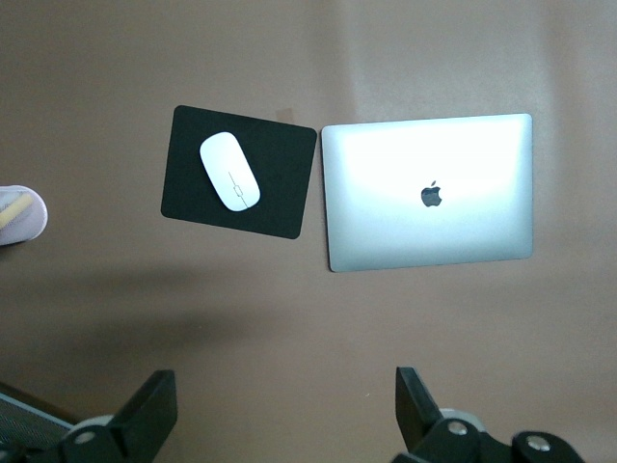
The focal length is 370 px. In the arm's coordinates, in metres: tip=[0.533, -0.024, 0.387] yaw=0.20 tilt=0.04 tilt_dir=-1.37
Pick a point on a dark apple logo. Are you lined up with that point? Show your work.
Dark apple logo: at (431, 195)
Spot straight below the gripper: (304, 244)
Gap right in the picture: about 0.186 m
Gap up in the picture: about 0.070 m
Picture right, in the arm's axes = (cos(yaw), sin(yaw)) = (cos(0.20), sin(0.20)) = (0.980, 0.199)
Picture up, in the arm's axes = (-sin(yaw), cos(yaw)) = (-0.199, 0.980)
Move = gap right * picture right + gap up * picture up = 0.186 * (0.980, 0.199) + 0.070 * (-0.199, 0.980) = (0.168, 0.106) m
Target = tip + move = (0.533, -0.024) + (0.168, 0.106) = (0.701, 0.082) m
Length of the move = sqrt(0.168^2 + 0.106^2) = 0.199 m
Lined up (within 0.02 m)? 0.199 >= 0.02, so no
